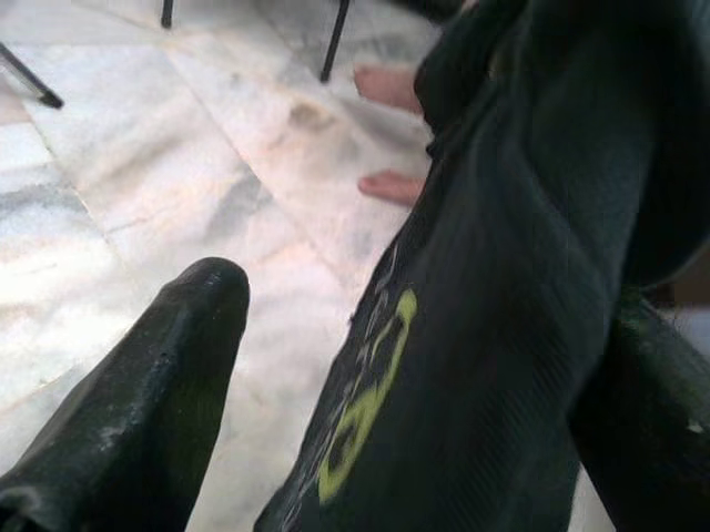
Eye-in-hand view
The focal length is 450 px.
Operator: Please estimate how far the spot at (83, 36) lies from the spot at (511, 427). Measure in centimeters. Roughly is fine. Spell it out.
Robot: one hundred eighteen centimetres
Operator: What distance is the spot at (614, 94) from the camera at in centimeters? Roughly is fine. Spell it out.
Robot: seven centimetres
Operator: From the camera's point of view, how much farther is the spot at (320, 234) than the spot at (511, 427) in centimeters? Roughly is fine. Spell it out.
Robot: eighty-three centimetres
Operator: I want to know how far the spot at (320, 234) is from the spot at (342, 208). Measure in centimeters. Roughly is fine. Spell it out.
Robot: eight centimetres
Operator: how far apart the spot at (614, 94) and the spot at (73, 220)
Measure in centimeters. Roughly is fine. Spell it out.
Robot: eighty-six centimetres
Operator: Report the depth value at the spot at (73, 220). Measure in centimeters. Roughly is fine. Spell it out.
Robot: seventy-six centimetres
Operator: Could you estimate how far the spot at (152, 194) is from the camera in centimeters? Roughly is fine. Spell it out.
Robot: eighty-two centimetres
